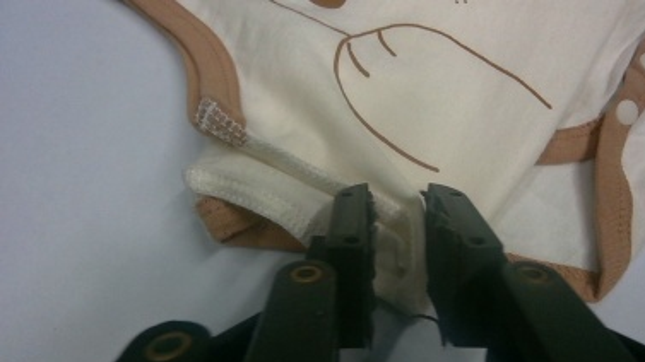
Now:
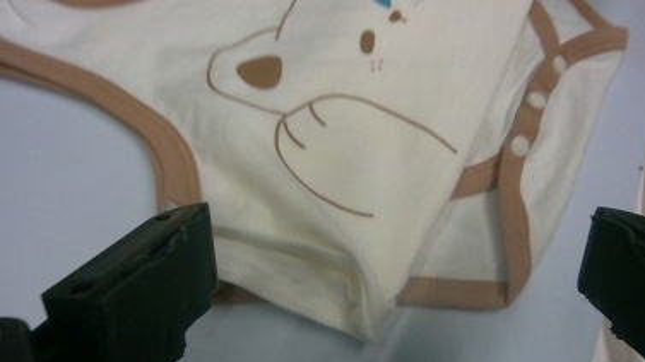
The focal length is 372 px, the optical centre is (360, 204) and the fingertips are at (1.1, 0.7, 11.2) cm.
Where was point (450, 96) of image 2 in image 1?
[546, 45]
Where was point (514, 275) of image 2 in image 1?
[609, 263]
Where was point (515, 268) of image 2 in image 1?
[611, 256]
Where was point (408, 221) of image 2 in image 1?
[481, 181]
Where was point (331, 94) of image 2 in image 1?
[405, 23]
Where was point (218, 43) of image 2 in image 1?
out of view
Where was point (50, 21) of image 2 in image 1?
out of view
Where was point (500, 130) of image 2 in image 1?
[601, 93]
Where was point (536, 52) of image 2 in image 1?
out of view
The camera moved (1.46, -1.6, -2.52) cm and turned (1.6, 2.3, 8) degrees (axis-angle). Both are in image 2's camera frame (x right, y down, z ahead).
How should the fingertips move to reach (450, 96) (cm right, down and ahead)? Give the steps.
Same point in image 1: (546, 45)
Lens distortion: small
Corrected for the turn = (546, 45) rotated by (-1.6, -2.3, -8) degrees = (503, 37)
Shift in y = 37 - 96 = -59 px
Pixels from centre = 37 - 204 = -167 px
Depth = (focal length * move down - pixels from centre * move ahead) / shift = (372 * (-1.6) - (-167) * (-2.52)) / (-59) = (-595.2 - 420.84) / (-59) = -1016.04 / (-59) = 17.2 cm
Right of the camera = (x - centre x) * depth / focal length = (450 - 360) * 17.2 / 372 = 4.2 cm
Down from the camera = (y - centre y) * depth / focal length = (96 - 204) * 17.2 / 372 = -5.0 cm
Offset = (right, down, depth) - fingertips = (4.2, -5.0, 17.2) - (1.1, 0.7, 11.2) = (3.1, -5.7, 6.0) cm
Is that point where the fingertips would close? no
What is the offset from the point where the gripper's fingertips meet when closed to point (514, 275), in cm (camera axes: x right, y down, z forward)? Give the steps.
Same point in image 1: (609, 263)
Lens distortion: small
Corrected for the turn = (609, 263) rotated by (-1.6, -2.3, -8) degrees = (595, 239)
Shift in x = 595 - 514 = 81 px
Pixels from centre = 595 - 360 = 235 px
Depth = (focal length * move right - pixels from centre * move ahead) / shift = (372 * 1.46 - 235 * (-2.52)) / 81 = (543.12 - (-592.2)) / 81 = 1135.32 / 81 = 14.0 cm
Right of the camera = (x - centre x) * depth / focal length = (514 - 360) * 14.0 / 372 = 5.8 cm
Down from the camera = (y - centre y) * depth / focal length = (275 - 204) * 14.0 / 372 = 2.7 cm
Offset = (right, down, depth) - fingertips = (5.8, 2.7, 14.0) - (1.1, 0.7, 11.2) = (4.7, 2.0, 2.8) cm
Is that point where the fingertips would close? no
